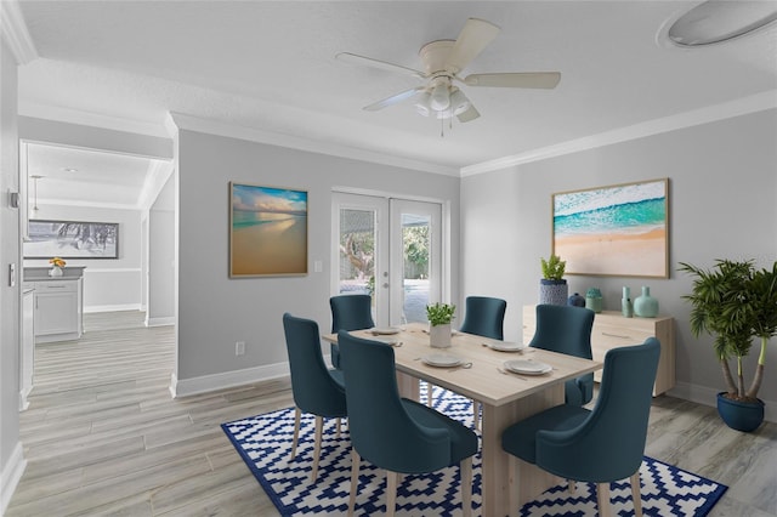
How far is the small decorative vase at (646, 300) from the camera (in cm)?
357.8
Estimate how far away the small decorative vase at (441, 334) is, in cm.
258.4
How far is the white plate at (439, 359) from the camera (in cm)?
216.8
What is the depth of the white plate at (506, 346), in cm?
253.1
